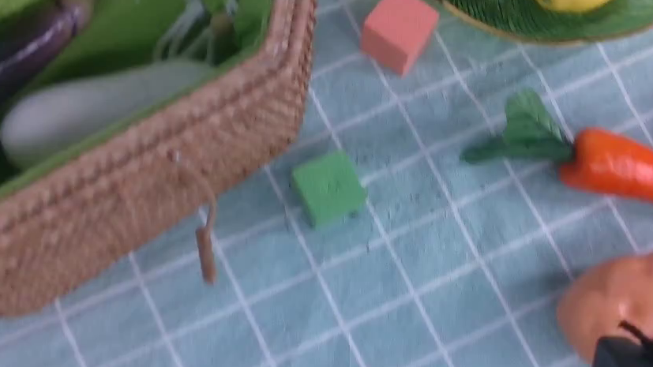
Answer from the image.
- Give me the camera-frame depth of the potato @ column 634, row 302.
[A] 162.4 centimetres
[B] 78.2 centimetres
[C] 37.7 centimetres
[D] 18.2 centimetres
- C
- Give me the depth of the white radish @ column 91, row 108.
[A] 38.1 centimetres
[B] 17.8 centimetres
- A
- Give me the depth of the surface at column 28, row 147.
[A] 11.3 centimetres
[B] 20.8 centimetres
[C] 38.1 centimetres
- C
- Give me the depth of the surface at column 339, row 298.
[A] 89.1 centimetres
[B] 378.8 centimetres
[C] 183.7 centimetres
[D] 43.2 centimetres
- D
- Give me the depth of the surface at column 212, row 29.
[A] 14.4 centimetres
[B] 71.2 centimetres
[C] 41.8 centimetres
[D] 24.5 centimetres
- C
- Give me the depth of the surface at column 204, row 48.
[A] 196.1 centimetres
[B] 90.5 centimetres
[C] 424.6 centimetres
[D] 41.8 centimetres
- D
